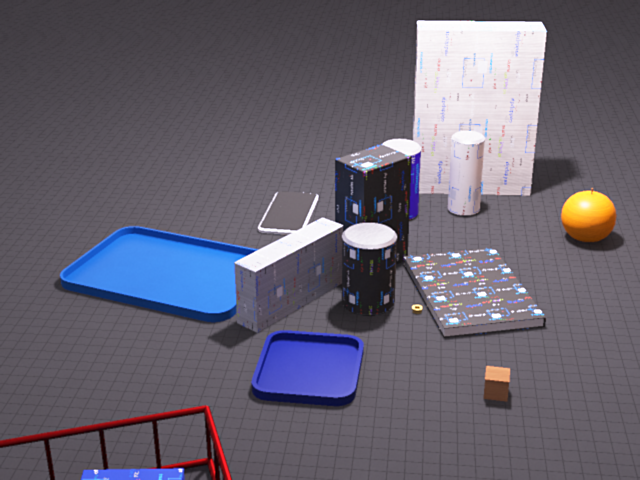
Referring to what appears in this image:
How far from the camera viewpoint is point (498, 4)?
9.634 feet

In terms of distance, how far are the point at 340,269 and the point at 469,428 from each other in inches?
14.39

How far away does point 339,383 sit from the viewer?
1.214 m

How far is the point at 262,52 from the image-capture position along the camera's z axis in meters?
2.502

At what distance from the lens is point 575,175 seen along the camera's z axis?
5.881 ft

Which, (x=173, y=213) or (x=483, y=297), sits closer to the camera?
(x=483, y=297)

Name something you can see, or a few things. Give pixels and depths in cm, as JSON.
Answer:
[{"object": "box", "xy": [288, 274], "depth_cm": 133.7}, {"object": "phone", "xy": [288, 213], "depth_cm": 163.6}]

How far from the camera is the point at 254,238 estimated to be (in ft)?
5.163

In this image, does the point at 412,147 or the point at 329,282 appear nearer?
the point at 329,282

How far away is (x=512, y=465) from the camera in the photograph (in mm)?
1081

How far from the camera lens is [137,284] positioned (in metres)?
1.437

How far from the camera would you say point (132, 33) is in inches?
105.07

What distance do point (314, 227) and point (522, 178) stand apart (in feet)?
1.564

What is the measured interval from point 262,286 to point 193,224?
35.5 centimetres

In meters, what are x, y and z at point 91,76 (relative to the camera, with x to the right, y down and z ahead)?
(-0.536, -0.384, 2.331)

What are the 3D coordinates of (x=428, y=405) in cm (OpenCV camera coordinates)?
(12.9, 19.6, 117.9)

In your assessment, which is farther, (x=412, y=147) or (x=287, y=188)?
(x=287, y=188)

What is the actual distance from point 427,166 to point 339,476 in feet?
2.484
